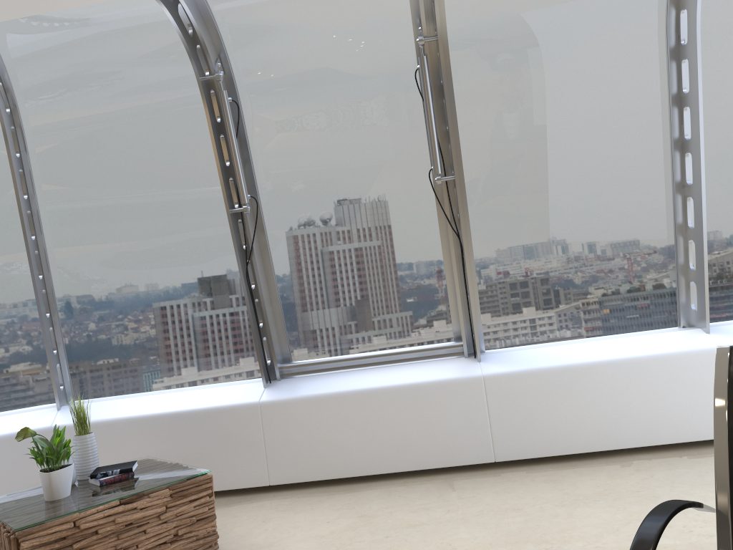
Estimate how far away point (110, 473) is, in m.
3.488
